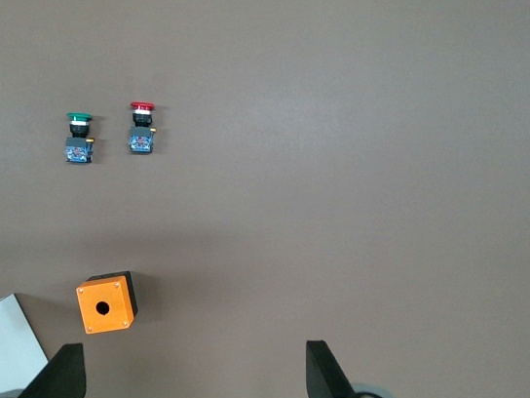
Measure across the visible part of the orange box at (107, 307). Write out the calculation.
Real size: about 8.9 cm
Opposite edges: (102, 275), (112, 330)
Size in pixels = sqrt((112 - 102)^2 + (330 - 275)^2) = 56 px
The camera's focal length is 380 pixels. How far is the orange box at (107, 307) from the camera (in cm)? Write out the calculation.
Distance from the camera = focal length * real size / size in pixels = 380 * 8.9 / 56 = 60.4 cm
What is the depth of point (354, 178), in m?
0.624
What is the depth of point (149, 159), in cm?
62.8
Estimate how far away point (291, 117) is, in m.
0.614
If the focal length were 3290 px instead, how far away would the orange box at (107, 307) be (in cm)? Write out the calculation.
Distance from the camera = focal length * real size / size in pixels = 3290 * 8.9 / 56 = 522.9 cm
